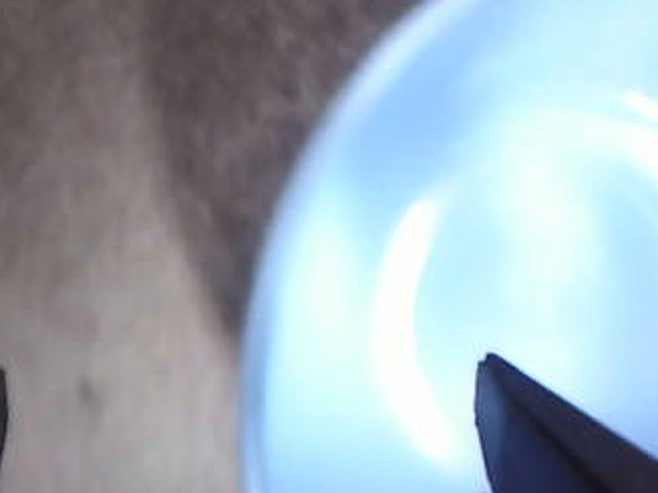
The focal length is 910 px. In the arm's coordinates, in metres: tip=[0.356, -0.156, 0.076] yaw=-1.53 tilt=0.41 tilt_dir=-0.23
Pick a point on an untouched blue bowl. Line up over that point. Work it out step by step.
Untouched blue bowl: at (594, 174)
Spot straight below the gripper: (251, 385)
Gap right in the image ≈ 0.069 m
Gap up in the image ≈ 0.029 m
Image right, in the arm's axes = (cos(yaw), sin(yaw)) = (cos(-1.53), sin(-1.53)) = (0.041, -0.999)
Image up, in the arm's axes = (-sin(yaw), cos(yaw)) = (0.999, 0.041)
Move = gap right × image right + gap up × image up = 0.069 × (0.041, -0.999) + 0.029 × (0.999, 0.041) = (0.032, -0.068) m
Target = tip + move = (0.356, -0.156) + (0.032, -0.068) = (0.388, -0.224) m
Length of the move = √(0.032² + (-0.068)²) = 0.075 m
Lined up before moving (within 0.02 m)? 0.075 ≥ 0.02, so no
